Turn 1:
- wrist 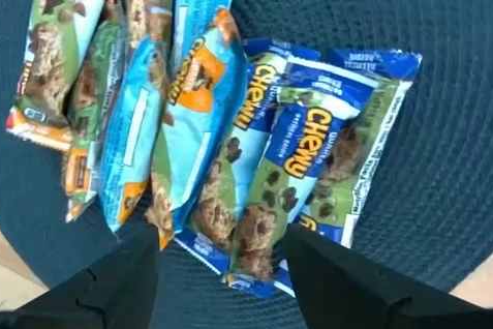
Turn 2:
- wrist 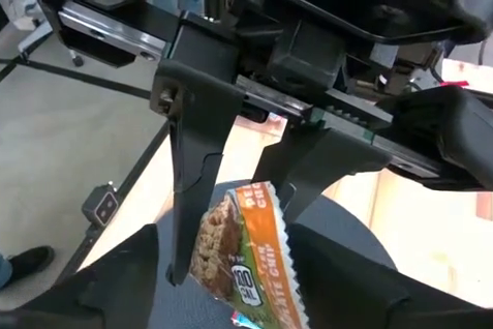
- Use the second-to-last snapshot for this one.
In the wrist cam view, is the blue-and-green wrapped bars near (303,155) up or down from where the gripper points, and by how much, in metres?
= up 0.012
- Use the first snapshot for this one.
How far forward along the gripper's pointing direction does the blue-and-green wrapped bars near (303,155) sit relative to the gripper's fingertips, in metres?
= 0.058
